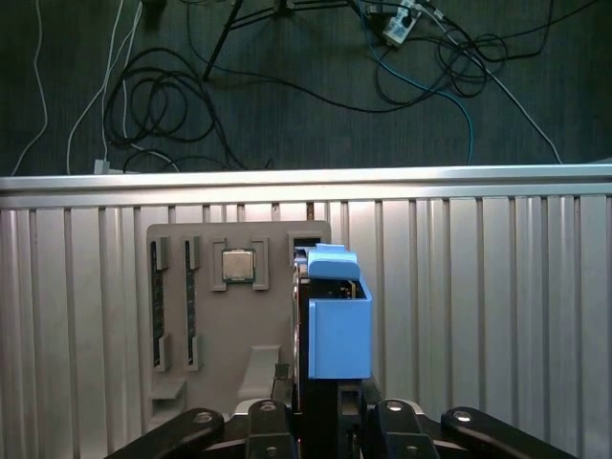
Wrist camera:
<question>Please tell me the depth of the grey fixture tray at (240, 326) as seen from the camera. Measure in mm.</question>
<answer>429 mm or so.</answer>
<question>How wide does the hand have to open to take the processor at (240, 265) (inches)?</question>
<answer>Roughly 1.4 in.</answer>
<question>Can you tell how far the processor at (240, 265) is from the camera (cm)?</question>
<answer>The camera is 41.6 cm from the processor at (240, 265).</answer>
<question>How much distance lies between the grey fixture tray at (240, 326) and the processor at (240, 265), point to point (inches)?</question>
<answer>About 2.8 in apart.</answer>
